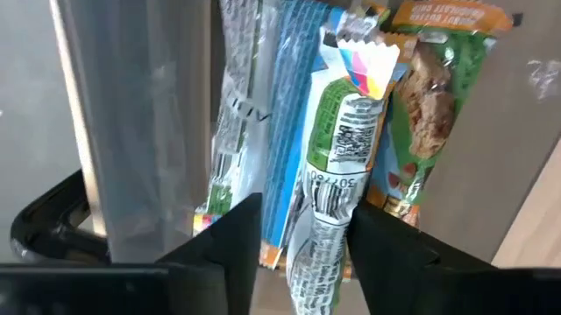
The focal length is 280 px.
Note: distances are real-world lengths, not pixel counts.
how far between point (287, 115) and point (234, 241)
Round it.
2 inches
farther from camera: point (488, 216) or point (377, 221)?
point (488, 216)
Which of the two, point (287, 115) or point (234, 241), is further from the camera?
point (287, 115)
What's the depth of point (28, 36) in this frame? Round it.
6 inches
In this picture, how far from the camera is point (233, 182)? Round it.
5 inches
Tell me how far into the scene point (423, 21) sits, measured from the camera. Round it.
4 inches
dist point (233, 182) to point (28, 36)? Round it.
6 inches
